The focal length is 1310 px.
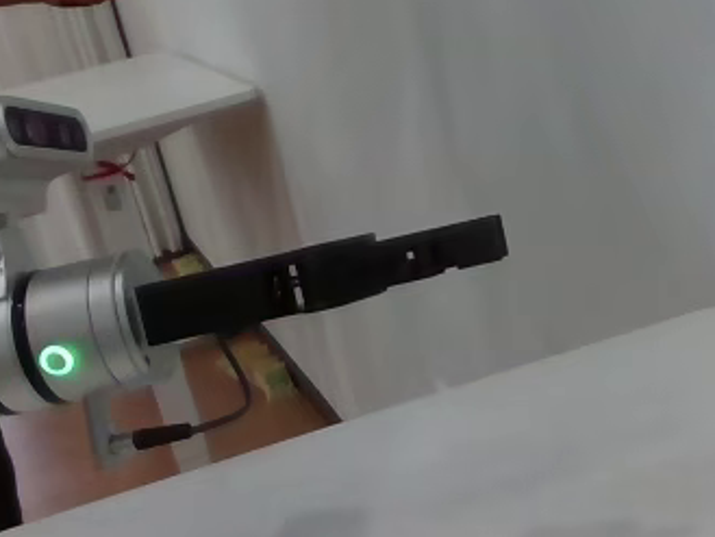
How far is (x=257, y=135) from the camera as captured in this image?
2.318 meters

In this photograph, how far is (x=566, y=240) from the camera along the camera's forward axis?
117.1 centimetres

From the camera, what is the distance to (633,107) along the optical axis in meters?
0.983

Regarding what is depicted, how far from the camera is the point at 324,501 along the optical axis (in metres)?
0.792

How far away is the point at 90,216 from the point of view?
2554 mm

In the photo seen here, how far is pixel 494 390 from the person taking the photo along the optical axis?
888 millimetres

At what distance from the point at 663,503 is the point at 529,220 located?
0.568 m

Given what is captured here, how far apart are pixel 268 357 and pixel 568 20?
2063 mm

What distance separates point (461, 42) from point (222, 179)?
1.583 metres

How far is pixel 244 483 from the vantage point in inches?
33.06

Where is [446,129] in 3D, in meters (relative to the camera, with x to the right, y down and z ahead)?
(0.094, -0.147, 1.382)

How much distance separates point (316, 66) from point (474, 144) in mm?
528

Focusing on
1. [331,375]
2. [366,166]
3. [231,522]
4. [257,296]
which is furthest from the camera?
[331,375]

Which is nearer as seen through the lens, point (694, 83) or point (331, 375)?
point (694, 83)

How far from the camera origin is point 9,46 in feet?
12.741

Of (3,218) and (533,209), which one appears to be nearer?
(3,218)

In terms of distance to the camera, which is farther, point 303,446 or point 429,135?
point 429,135

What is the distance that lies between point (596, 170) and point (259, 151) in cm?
132.5

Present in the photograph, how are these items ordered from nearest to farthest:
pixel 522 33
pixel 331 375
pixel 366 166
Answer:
pixel 522 33, pixel 366 166, pixel 331 375

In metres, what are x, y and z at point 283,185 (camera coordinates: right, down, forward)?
(-0.124, -0.139, 2.231)

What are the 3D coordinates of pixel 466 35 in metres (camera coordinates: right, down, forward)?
(0.104, -0.222, 1.252)

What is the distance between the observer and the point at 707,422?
771 mm

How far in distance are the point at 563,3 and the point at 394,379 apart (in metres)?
0.972
